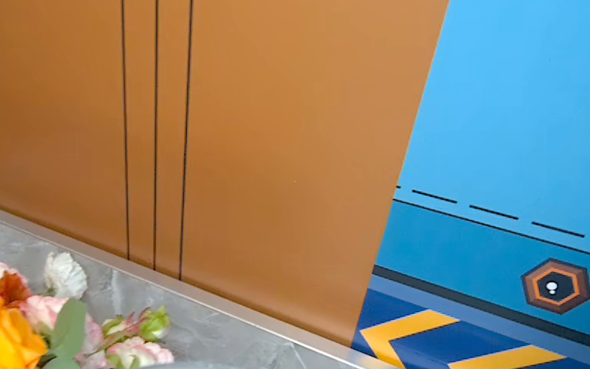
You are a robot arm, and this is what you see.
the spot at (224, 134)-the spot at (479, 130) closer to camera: The spot at (479, 130).
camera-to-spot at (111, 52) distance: 0.505m.
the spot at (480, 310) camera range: 0.485m.
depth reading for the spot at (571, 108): 0.412m.
